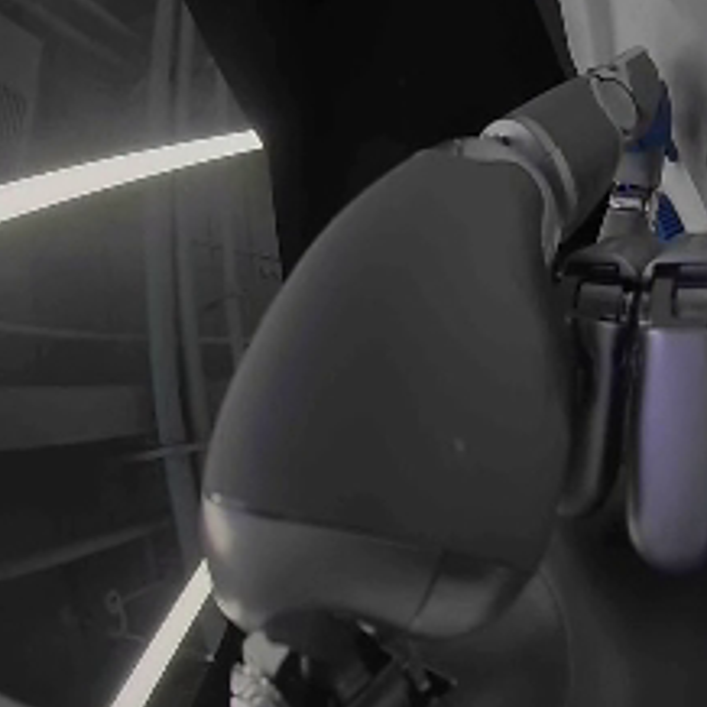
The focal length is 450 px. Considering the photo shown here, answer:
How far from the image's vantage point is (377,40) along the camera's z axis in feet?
3.309

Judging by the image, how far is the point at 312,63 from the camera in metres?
1.113

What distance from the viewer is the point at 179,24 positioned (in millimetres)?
2351

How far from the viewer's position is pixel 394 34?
982mm

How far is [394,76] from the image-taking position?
1045 mm

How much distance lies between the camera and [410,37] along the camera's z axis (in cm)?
97.0

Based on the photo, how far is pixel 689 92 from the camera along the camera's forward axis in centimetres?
9.6
